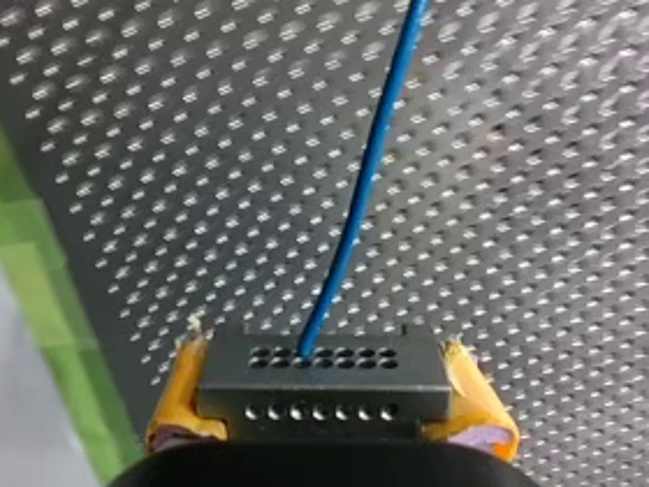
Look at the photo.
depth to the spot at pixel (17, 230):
16.9 in
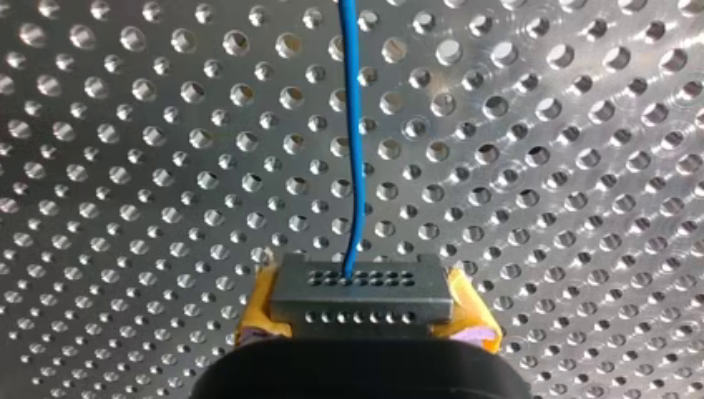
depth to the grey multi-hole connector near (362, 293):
4.5 in
